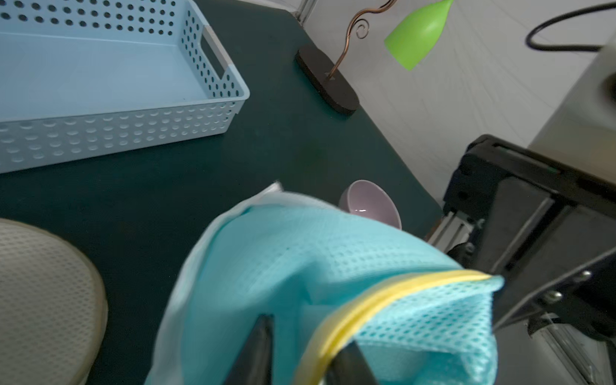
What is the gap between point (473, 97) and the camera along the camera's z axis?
592mm

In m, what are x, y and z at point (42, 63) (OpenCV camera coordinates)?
(-0.335, -0.152, 0.301)

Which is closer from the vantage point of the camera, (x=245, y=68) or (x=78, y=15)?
(x=78, y=15)

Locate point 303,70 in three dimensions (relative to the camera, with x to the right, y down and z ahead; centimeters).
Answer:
(-1.3, -28.9, 63.2)

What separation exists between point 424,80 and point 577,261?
0.630 meters

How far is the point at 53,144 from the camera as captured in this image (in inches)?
9.42

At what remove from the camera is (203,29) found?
1.261ft

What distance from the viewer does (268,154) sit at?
440 mm

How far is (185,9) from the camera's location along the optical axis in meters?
0.395

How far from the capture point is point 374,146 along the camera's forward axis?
648 millimetres

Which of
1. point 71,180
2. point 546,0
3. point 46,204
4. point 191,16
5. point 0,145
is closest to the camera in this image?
point 0,145

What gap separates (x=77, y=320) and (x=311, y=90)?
0.566m

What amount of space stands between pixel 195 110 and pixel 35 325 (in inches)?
9.47

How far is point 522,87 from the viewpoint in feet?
1.758

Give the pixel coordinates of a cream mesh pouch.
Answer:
[15,300]

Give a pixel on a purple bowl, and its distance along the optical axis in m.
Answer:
[368,203], 0.460 m

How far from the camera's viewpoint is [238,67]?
507 millimetres

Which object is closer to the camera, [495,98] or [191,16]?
[191,16]

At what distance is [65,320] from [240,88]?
11.89 inches
